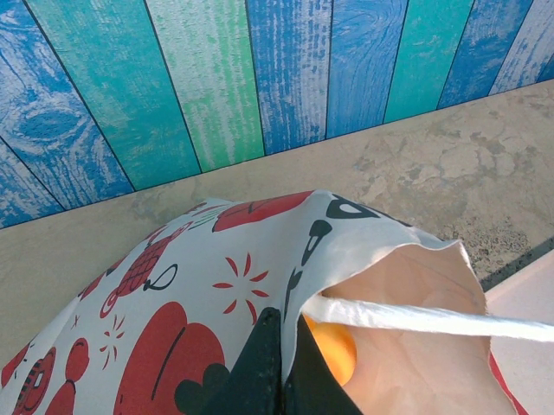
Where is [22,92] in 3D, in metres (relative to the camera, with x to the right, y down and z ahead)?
(-0.256, -0.115, 0.333)

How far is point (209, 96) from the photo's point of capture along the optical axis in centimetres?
40.0

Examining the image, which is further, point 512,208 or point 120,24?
point 512,208

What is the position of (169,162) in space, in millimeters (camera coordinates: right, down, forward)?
(-147, -60, 453)

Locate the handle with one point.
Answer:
(415, 318)

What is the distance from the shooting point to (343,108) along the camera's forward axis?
475mm

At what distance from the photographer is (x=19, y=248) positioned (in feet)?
1.324

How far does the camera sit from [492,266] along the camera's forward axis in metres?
0.356

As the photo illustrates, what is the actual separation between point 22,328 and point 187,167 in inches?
10.19

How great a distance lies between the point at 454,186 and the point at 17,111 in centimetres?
50.1

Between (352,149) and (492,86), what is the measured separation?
10.61 inches

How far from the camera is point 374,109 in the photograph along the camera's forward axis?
494mm

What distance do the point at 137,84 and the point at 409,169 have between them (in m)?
0.346

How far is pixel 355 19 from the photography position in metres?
0.384

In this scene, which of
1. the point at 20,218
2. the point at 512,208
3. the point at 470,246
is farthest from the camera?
the point at 20,218

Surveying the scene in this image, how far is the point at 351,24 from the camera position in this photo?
388 millimetres

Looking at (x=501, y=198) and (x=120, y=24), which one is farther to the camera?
(x=501, y=198)

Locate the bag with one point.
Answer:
(173, 285)

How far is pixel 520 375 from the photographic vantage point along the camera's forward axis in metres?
0.292
